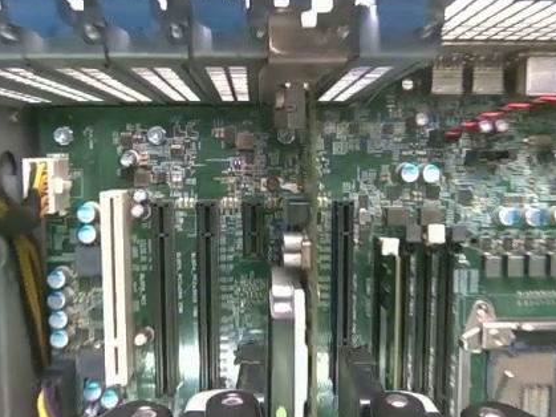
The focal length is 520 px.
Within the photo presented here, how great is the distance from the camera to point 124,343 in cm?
23.0

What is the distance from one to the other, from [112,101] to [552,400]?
24.6 centimetres

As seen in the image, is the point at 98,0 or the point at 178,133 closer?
the point at 98,0

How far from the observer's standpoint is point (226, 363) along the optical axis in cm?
24.4

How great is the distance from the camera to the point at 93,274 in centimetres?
23.5

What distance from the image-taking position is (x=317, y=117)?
237mm

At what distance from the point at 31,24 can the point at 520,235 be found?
0.220 m

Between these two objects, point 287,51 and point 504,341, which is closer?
point 287,51

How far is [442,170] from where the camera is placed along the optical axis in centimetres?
24.1

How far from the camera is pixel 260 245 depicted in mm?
238

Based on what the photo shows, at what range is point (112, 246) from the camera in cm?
22.7

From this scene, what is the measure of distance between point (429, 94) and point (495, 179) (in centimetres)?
5.2

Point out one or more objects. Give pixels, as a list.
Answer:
- gpu (288, 335)

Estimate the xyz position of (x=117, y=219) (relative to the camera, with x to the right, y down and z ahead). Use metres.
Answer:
(-0.069, 0.005, 0.225)

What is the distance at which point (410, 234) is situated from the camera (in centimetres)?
22.5

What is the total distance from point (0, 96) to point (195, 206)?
0.090m

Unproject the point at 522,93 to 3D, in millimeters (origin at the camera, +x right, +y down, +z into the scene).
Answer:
(102, -48, 218)

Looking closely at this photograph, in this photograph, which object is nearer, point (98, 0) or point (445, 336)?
point (98, 0)
